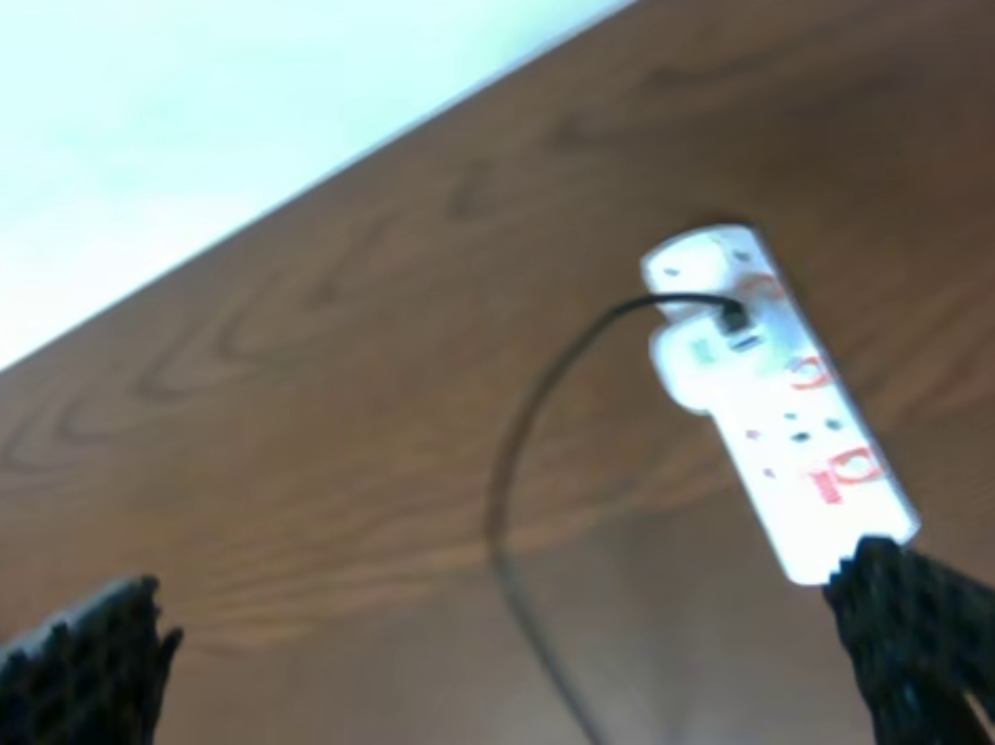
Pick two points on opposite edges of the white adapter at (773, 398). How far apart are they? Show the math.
Physical span ≈ 6.8 cm
Edge pixels: (719, 430), (831, 365)
Span in the image = √((831 − 719)² + (430 − 365)²) = 129 px
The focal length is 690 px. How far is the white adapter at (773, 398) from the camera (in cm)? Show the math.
Distance = focal length × physical span ÷ span in the image = 690 × 6.8 ÷ 129 = 36.4 cm
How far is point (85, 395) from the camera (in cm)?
64.8
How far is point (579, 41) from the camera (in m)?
0.520
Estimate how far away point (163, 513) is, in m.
0.570
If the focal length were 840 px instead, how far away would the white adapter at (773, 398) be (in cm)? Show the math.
Distance = focal length × physical span ÷ span in the image = 840 × 6.8 ÷ 129 = 44.3 cm
